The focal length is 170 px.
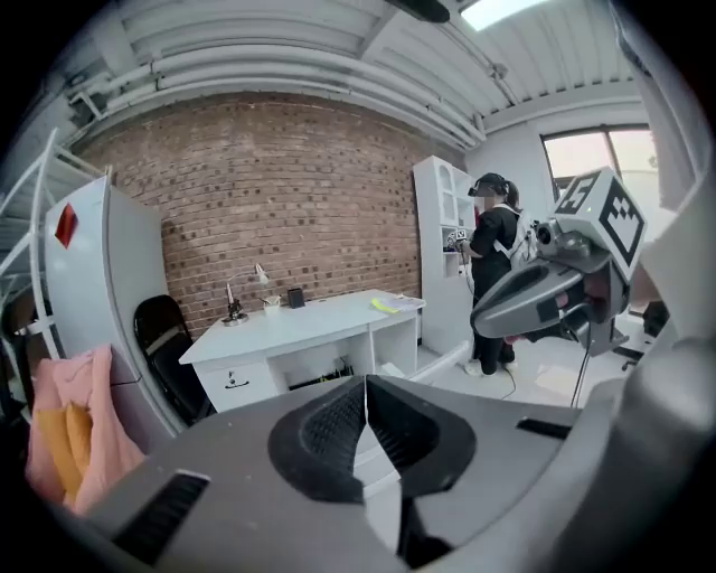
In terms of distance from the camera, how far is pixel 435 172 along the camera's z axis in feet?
4.151

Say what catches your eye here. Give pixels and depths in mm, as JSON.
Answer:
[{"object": "small desk lamp", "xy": [234, 313], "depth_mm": 830}, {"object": "brick wall", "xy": [280, 191], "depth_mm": 1032}, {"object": "tall white cabinet", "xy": [443, 246], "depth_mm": 1447}]

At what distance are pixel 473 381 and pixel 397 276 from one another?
113.6 centimetres

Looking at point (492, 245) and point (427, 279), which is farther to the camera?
point (427, 279)

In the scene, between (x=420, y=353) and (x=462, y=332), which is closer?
(x=462, y=332)

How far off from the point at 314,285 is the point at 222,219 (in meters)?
0.802

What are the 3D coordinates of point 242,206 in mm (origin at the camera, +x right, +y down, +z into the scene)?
(-794, -551, 933)

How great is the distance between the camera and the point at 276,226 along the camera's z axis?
1062 millimetres

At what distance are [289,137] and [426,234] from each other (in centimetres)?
145.3

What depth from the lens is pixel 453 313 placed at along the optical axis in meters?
1.432

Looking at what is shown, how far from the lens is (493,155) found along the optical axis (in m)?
1.581

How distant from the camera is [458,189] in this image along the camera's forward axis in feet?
5.155

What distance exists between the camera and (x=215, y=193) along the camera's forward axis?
2.721ft

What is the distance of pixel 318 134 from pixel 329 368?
6.285 feet

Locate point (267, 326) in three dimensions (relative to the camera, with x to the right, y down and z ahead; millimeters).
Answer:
(-477, 196, 796)

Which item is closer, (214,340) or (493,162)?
(214,340)

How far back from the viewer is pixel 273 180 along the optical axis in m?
0.995

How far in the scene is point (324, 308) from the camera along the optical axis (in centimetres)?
102.6
